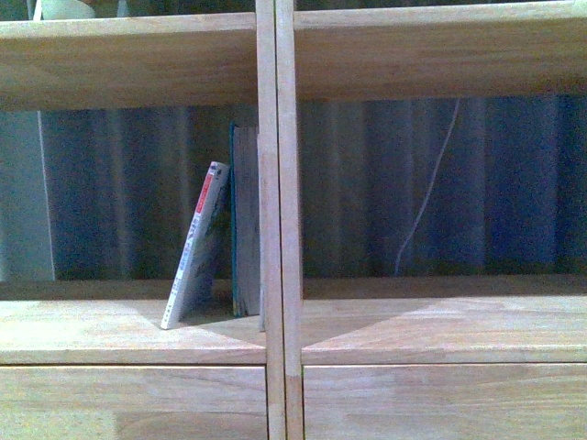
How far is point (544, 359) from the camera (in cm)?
36.5
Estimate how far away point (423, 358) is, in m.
0.38
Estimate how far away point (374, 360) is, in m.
0.38
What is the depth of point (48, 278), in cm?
79.1
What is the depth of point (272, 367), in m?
0.39
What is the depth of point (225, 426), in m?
0.40
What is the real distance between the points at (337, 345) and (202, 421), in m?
0.17
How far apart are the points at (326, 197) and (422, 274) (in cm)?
25.2
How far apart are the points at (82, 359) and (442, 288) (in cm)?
62.6
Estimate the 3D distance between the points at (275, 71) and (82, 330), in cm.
38.8
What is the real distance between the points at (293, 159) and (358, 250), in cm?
51.3
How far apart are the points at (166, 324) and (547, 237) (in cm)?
76.3
